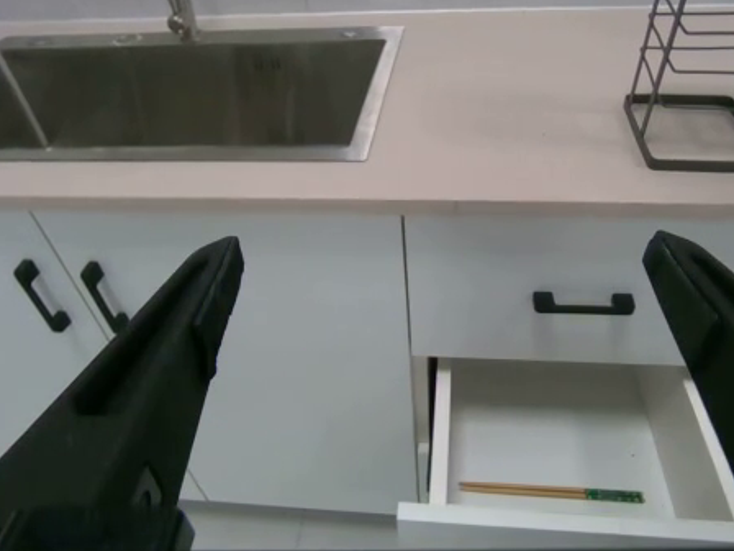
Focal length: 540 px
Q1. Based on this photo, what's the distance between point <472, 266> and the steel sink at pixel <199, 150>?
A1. about 318 mm

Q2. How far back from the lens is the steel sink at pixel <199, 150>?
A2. about 599 mm

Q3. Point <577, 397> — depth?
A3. about 789 mm

